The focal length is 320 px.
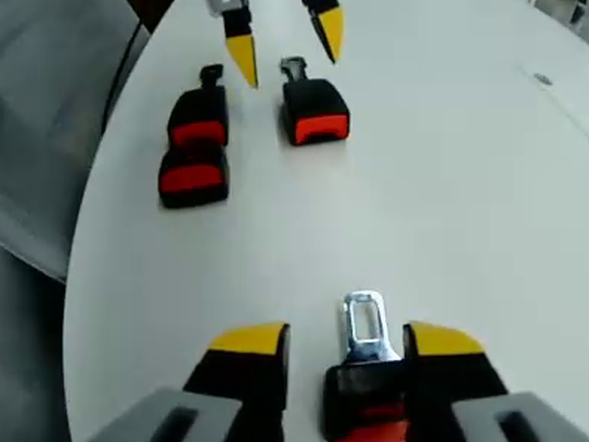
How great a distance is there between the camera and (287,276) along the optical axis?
19.6 cm

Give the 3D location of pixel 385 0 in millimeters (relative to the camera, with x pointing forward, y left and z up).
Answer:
(518, -180, 458)

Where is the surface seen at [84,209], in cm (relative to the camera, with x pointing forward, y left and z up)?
(22.9, 18.4, 0.5)

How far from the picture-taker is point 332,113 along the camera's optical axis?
23.8cm

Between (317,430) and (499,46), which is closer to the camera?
(317,430)

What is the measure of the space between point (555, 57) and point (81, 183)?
2.748 feet

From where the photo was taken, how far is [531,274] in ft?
0.599

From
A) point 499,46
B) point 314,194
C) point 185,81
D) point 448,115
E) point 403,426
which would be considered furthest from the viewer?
point 499,46

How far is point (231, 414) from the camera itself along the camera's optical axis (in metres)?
0.061

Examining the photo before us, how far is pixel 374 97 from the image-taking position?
0.301 metres

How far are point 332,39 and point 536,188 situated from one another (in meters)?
0.228

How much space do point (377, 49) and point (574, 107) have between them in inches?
12.93

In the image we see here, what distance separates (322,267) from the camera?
19.9 cm

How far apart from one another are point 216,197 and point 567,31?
1.159 metres

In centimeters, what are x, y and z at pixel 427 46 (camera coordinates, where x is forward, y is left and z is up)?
(38.2, -19.3, 25.6)

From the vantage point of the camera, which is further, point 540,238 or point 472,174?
point 472,174

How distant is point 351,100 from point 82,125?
0.305m

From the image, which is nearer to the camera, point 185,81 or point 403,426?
point 403,426

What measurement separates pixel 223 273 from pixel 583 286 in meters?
0.277

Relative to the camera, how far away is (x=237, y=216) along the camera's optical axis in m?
0.222

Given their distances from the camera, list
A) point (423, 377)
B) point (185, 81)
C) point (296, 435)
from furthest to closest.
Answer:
point (185, 81), point (296, 435), point (423, 377)

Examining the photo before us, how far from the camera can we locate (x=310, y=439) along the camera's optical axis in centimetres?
14.1

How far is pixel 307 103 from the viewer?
24.5cm
